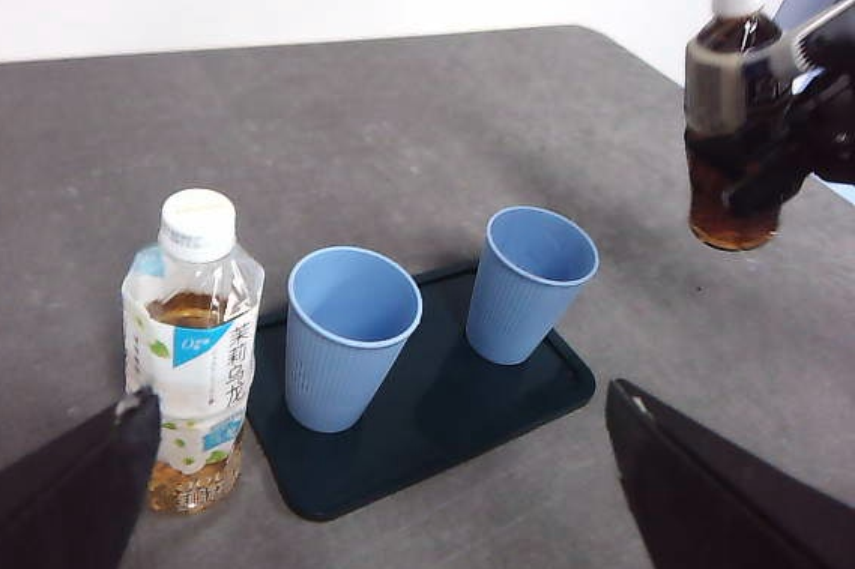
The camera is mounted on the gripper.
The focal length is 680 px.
gripper approach offset of the dark tea bottle near 728,120 (centimetres) = 34.2
the dark tea bottle near 728,120 L/R of the gripper = right
